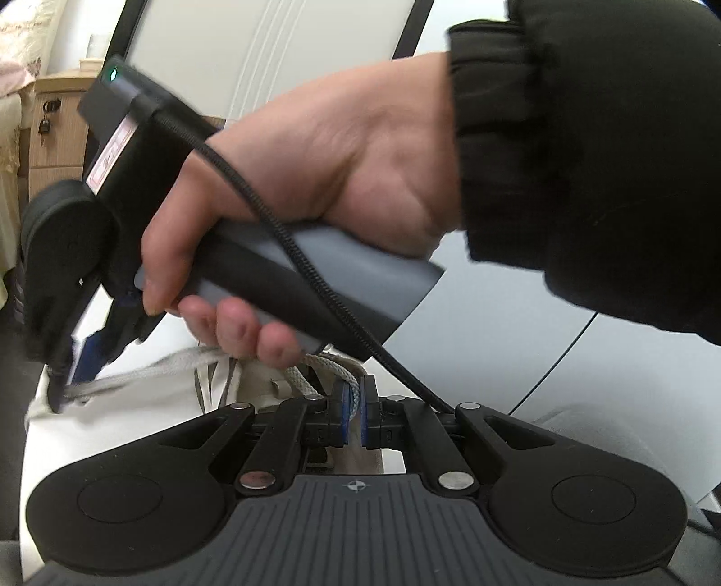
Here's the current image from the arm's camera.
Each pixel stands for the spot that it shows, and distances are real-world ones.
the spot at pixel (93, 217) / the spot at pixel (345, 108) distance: 106 mm
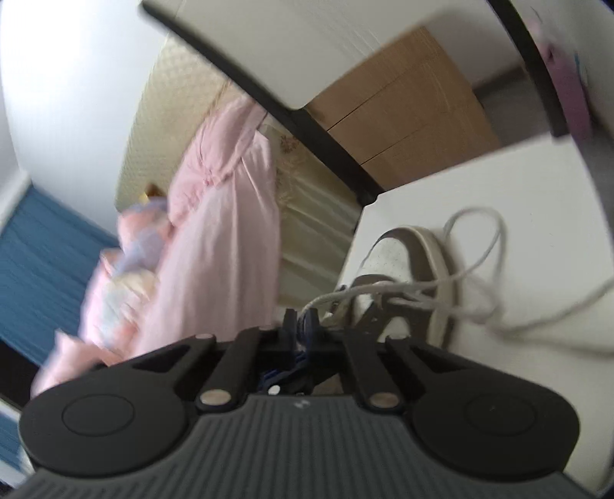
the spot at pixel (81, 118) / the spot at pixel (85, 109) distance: 111 mm
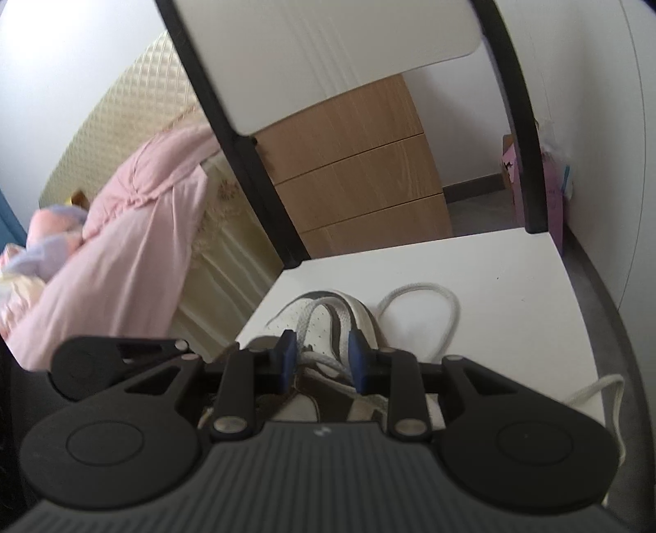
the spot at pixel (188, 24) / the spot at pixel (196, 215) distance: 444 mm
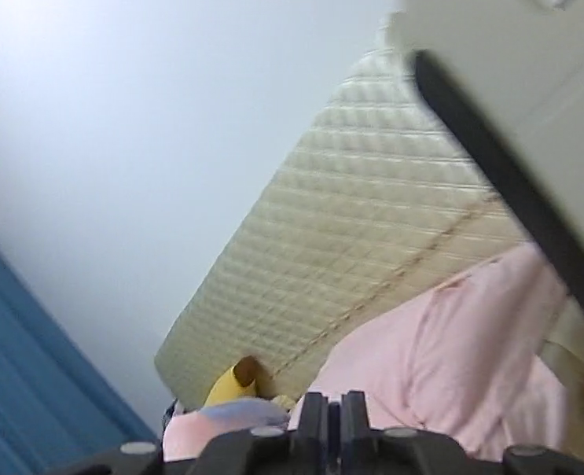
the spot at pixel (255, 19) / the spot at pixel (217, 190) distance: 512 mm
